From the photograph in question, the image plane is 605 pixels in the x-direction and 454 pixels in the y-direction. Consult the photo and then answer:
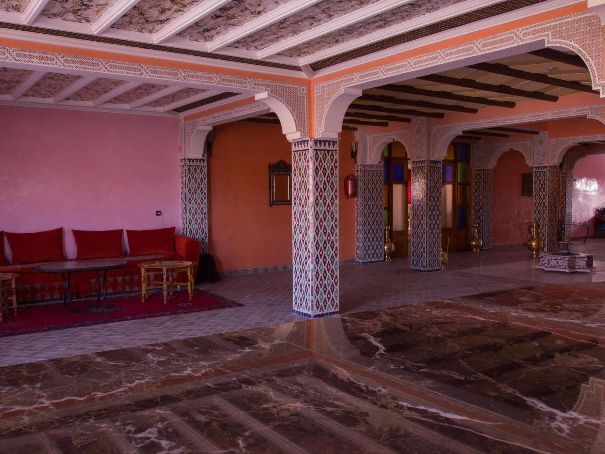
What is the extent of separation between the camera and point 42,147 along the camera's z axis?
28.5ft

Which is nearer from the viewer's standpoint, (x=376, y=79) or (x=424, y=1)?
(x=424, y=1)

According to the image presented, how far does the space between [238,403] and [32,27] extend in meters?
4.79

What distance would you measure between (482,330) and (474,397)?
0.73 meters

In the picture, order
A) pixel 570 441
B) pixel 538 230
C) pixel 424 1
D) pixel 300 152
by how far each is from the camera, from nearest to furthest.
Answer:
pixel 570 441
pixel 424 1
pixel 300 152
pixel 538 230

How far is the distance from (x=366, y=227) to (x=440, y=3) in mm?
7765

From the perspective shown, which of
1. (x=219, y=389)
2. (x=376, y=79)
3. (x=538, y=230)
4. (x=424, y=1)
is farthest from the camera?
(x=538, y=230)

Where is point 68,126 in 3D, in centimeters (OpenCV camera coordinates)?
(-386, -166, 890)

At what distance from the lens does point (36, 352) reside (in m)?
5.43

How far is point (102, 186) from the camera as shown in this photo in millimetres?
9241

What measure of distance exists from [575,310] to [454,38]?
3.32 meters

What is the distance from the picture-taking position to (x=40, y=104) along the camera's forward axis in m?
8.61

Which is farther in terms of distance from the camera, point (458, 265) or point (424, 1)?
point (458, 265)

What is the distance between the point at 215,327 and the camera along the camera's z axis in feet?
20.6

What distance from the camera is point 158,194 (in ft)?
32.2

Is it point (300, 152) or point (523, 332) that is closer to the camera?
point (523, 332)

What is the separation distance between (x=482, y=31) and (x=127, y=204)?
22.4ft

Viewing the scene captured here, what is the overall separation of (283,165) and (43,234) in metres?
4.69

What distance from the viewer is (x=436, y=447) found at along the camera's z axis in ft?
3.71

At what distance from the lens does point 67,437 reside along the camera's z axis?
48.2 inches

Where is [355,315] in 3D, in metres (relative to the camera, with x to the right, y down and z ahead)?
(0.24, 0.40, 2.43)

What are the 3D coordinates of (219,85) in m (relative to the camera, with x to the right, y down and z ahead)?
(-0.95, -1.61, 6.12)

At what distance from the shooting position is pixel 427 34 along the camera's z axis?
16.8ft
